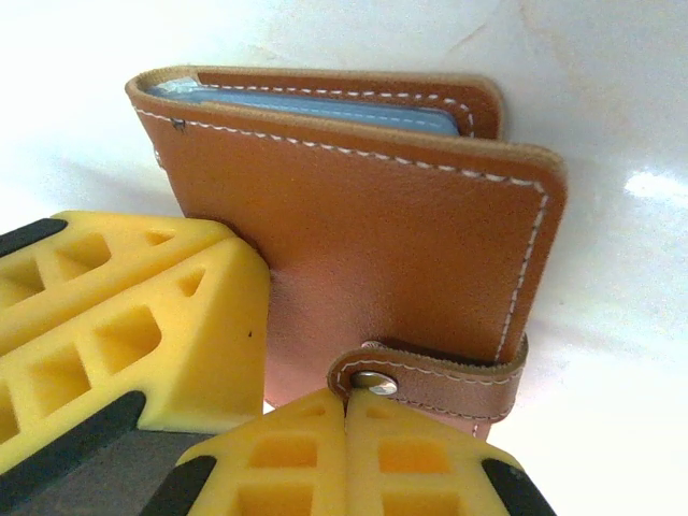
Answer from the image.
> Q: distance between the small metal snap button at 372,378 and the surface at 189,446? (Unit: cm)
Roughly 4 cm.
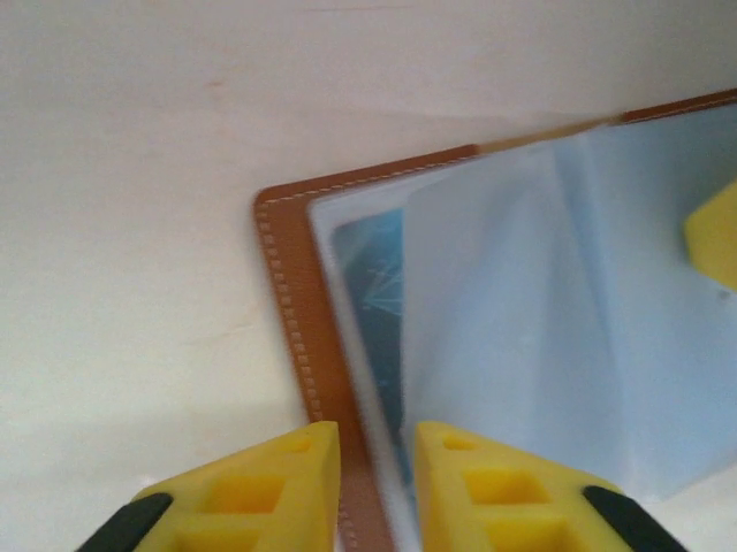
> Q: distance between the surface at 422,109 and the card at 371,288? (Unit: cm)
Roughly 5 cm.
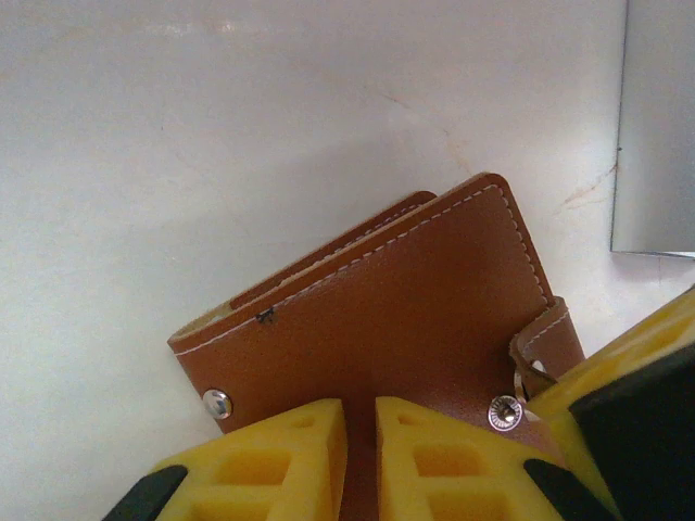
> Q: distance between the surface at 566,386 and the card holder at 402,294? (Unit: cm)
Roughly 3 cm.
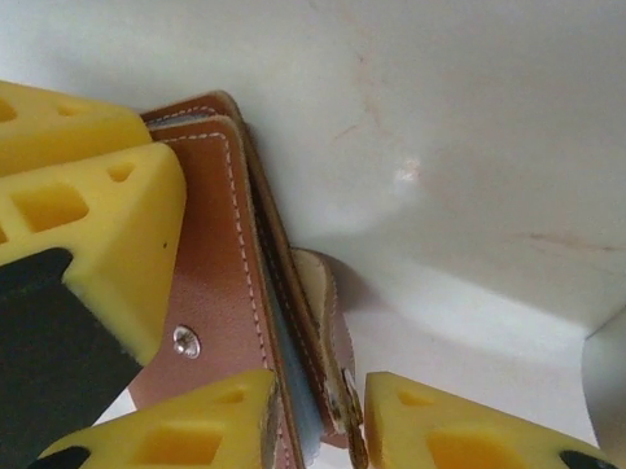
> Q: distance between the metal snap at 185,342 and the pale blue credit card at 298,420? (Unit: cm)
Roughly 3 cm.
